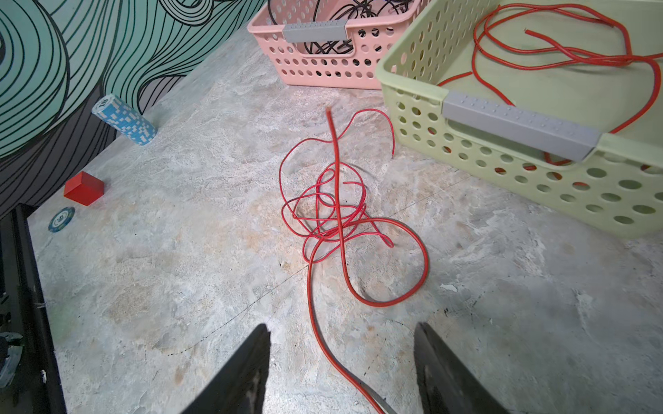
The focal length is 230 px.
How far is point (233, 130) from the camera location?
1.135 feet

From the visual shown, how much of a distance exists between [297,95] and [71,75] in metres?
0.410

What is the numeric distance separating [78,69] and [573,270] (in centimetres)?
71.5

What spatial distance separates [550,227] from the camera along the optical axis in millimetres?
177

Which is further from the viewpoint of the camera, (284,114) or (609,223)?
(284,114)

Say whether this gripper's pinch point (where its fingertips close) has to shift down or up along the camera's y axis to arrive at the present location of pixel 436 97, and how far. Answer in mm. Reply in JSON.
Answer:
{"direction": "up", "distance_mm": 117}

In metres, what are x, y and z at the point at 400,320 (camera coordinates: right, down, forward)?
(0.045, 0.083, 0.176)

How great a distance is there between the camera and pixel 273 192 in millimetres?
269

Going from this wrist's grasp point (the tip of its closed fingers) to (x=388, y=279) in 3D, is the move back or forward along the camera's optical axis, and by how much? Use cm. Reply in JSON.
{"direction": "forward", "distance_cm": 9.8}

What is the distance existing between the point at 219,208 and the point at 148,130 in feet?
0.784

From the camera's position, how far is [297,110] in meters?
0.326

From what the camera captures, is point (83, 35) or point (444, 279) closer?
point (444, 279)

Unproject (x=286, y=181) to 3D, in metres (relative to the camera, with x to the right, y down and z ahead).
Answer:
(-0.063, -0.024, 0.271)

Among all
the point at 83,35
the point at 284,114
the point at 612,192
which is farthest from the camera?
the point at 83,35

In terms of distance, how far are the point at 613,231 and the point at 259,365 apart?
0.233 meters

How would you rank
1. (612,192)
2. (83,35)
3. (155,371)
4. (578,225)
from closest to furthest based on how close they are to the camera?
(612,192), (578,225), (155,371), (83,35)

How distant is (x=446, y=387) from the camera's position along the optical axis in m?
0.067

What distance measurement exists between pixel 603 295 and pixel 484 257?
6.9 centimetres

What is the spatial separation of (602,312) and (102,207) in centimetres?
56.1

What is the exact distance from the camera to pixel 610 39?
0.234 metres

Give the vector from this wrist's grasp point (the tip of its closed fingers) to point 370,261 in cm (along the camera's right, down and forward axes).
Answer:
(2.7, -0.4, 10.9)

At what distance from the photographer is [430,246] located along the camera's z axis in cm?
19.5

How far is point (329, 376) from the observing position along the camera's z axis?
17.2 centimetres

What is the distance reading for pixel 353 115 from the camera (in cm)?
29.1

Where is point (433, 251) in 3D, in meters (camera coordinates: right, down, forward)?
(0.077, 0.037, 0.193)

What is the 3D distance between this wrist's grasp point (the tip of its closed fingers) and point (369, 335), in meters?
0.096
